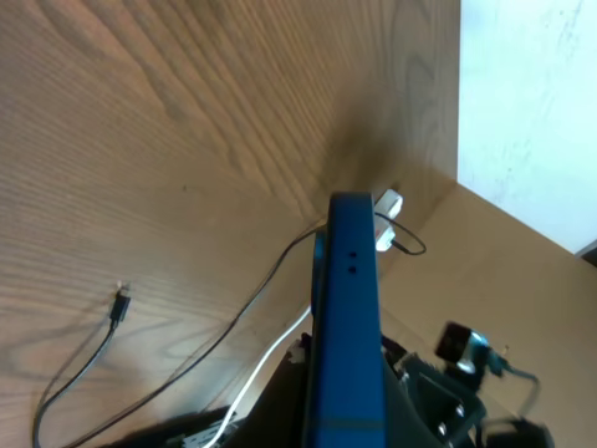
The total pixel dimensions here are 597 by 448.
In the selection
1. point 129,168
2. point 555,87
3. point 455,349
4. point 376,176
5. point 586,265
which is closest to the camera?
point 129,168

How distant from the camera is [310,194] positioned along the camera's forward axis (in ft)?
1.735

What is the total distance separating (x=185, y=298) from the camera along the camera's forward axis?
1.506 ft

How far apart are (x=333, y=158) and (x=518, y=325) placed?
2.442 ft

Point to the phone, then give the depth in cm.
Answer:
(346, 336), 7.1 cm

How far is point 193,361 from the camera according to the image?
0.566 m

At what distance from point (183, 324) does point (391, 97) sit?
1.268 feet

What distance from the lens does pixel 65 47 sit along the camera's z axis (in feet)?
0.752

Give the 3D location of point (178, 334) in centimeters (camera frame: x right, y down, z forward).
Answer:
(-14.1, 13.1, 49.6)

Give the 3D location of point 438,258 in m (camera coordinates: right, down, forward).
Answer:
(0.383, 0.093, 1.072)

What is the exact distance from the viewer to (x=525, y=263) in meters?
0.987

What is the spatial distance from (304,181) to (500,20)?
1.048 ft

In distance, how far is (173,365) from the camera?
0.530 metres

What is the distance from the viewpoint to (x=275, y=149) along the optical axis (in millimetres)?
416

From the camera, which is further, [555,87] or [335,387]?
[555,87]

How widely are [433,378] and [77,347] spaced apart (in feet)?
1.039

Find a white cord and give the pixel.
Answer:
(265, 356)

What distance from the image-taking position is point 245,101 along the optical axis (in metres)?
0.346

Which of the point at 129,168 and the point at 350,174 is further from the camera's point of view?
the point at 350,174
